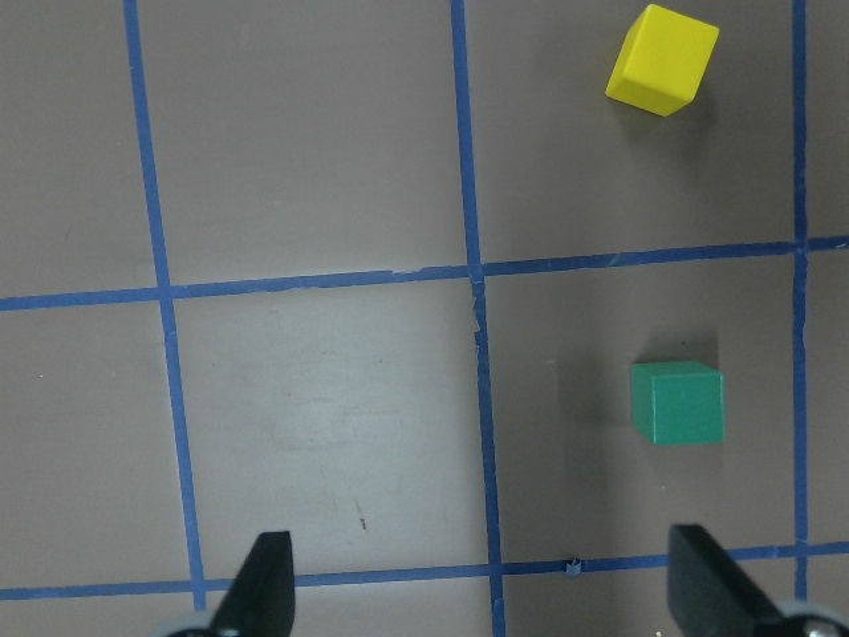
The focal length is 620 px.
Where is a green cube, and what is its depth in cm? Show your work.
Position in the image: (679, 394)
Endpoints: (632, 402), (723, 402)
Span in the image = 723 − 632 = 91 px
Physical span ≈ 6.4 cm
Distance from the camera = focal length × physical span / span in the image = 620 × 6.4 / 91 = 43.6 cm
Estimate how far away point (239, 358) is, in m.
0.48
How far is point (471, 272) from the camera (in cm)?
46.8
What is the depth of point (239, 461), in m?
0.50
